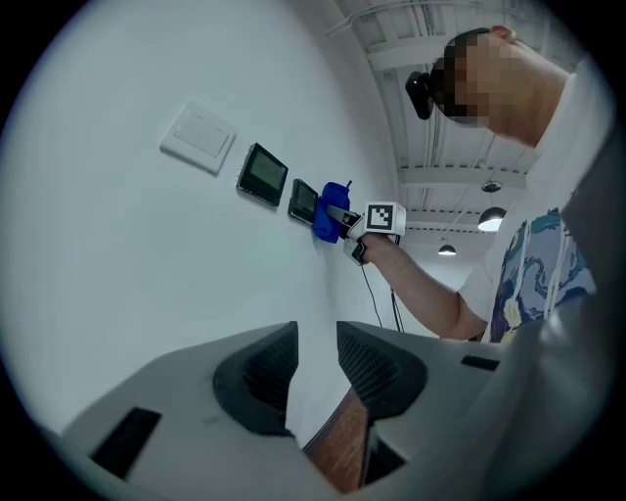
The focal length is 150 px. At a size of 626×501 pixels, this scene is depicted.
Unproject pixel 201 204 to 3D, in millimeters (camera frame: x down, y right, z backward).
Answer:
(-61, -152, -164)

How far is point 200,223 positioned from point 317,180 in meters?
0.308

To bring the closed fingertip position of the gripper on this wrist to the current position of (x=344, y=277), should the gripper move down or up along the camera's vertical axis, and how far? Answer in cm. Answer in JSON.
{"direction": "down", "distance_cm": 5.1}

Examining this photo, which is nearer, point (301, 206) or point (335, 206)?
point (301, 206)

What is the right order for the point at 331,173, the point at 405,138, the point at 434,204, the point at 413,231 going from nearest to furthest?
the point at 331,173 → the point at 405,138 → the point at 434,204 → the point at 413,231

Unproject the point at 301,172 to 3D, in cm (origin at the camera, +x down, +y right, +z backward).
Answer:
(-18.5, -3.1, -32.7)

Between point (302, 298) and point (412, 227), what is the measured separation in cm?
516.0

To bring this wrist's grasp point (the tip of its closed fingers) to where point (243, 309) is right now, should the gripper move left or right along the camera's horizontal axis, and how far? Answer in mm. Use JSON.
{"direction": "left", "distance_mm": 127}

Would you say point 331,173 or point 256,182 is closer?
point 256,182

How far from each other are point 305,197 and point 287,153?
106 millimetres

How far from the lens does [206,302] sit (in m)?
0.174

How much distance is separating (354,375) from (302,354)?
0.345 metres

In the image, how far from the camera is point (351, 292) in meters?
0.624

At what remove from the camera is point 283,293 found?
0.296 m

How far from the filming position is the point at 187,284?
0.153m

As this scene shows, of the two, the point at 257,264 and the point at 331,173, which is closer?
the point at 257,264

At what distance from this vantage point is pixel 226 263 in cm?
20.0

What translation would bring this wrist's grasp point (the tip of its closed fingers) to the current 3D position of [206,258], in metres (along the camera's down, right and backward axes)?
(-0.042, -0.155, -0.066)

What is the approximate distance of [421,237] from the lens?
4106 millimetres

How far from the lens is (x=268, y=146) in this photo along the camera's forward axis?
0.242m

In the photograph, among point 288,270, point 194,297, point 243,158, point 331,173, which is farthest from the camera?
point 331,173

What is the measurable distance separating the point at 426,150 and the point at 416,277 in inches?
98.22

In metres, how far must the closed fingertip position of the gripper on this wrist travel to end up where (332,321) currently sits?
0.420

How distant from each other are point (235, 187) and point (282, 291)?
0.211 metres

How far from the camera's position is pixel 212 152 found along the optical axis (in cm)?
16.0

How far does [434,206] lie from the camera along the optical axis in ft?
10.299

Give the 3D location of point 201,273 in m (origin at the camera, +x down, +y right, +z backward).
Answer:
(0.031, -0.152, -0.170)
